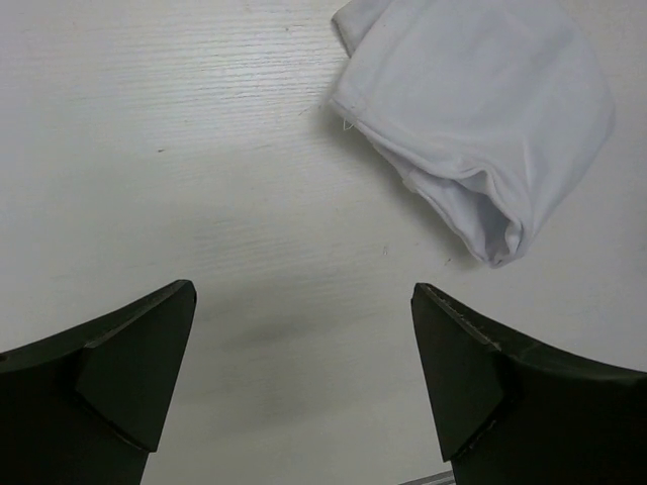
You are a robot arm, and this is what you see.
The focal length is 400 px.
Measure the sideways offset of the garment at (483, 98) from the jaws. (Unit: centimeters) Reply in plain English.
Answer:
The left-right offset of the garment at (483, 98) with respect to the end effector is 12.2 centimeters right.
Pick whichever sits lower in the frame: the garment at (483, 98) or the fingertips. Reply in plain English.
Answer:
The fingertips are lower in the frame.
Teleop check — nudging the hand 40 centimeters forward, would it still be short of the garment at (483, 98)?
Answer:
no
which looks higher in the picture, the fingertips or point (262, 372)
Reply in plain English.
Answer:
In the picture, the fingertips appear higher than point (262, 372).
